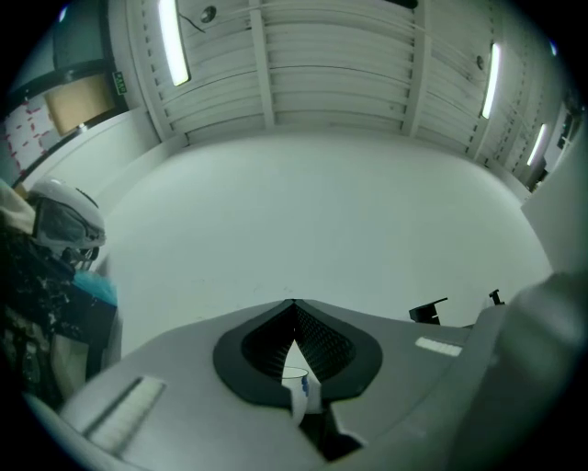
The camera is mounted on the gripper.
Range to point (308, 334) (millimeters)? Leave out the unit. 85
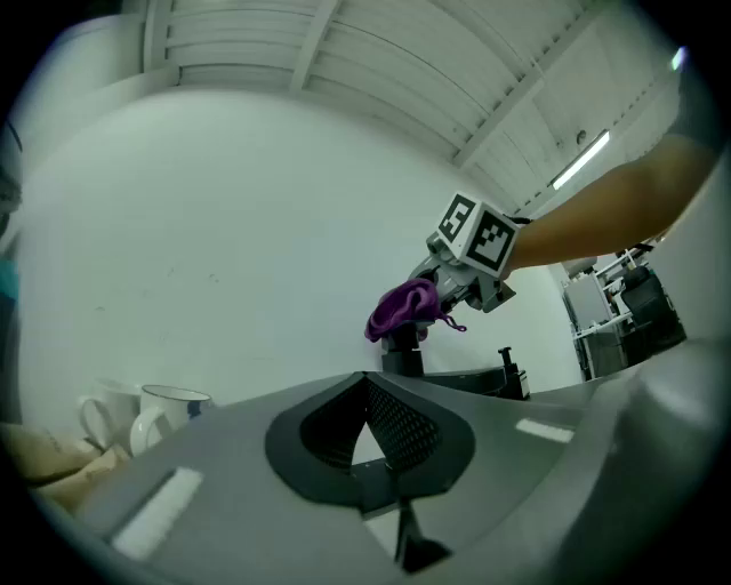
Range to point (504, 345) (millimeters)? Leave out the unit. 469
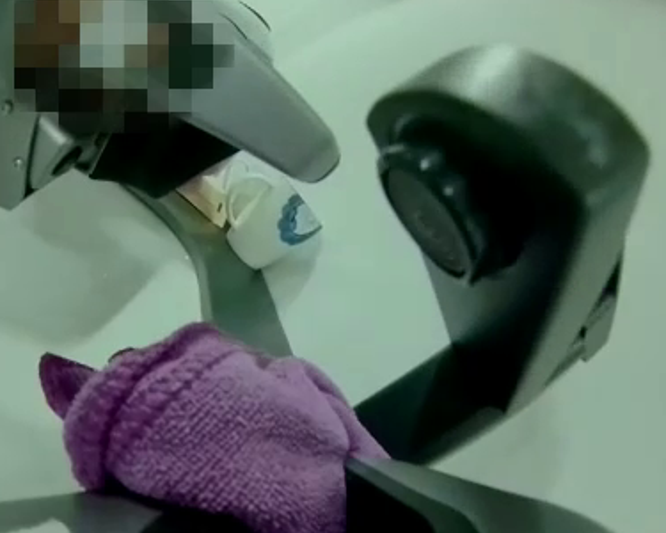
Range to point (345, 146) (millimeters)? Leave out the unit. 429
